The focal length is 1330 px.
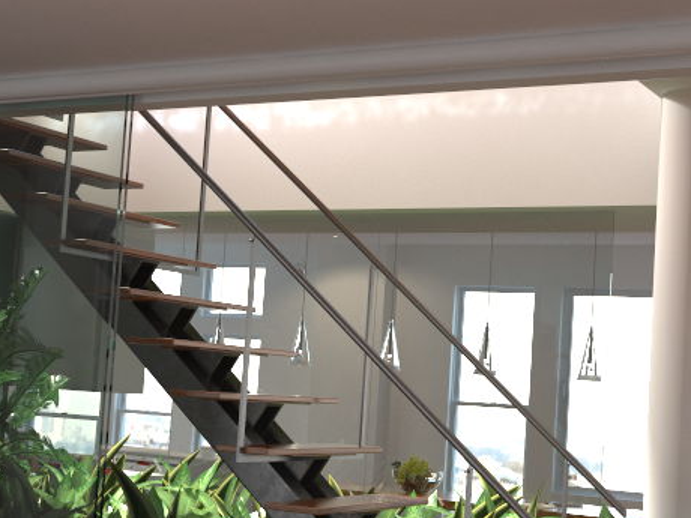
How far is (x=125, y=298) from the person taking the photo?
4735 mm

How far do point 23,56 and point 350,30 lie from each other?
44.9 inches

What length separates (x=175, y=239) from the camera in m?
7.24

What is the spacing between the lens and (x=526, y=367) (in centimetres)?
614

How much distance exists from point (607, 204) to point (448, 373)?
1.12 meters

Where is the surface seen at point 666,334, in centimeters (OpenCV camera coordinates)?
(118, 28, 487)

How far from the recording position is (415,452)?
6373mm

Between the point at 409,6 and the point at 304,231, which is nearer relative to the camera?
the point at 409,6

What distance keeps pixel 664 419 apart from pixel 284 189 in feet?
8.49

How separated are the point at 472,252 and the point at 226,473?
1722 millimetres

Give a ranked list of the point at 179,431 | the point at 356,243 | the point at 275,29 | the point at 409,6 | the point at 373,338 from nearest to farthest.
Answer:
1. the point at 409,6
2. the point at 275,29
3. the point at 356,243
4. the point at 373,338
5. the point at 179,431

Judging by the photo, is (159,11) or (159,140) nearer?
(159,11)

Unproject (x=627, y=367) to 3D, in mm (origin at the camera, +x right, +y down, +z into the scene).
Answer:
(2269, 872, 10696)

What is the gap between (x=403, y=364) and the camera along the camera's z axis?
21.2ft

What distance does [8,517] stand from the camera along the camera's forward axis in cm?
434

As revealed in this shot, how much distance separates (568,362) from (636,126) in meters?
1.10

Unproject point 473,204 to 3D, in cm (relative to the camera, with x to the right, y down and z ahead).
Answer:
(60, -25, 621)

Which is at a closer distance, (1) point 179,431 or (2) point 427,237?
(2) point 427,237

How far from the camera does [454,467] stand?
6.26m

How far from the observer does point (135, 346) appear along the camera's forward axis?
4.79 metres

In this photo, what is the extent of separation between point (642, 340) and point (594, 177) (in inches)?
197

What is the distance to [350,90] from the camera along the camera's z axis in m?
3.97

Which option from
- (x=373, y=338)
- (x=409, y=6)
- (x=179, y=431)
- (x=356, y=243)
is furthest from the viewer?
(x=179, y=431)
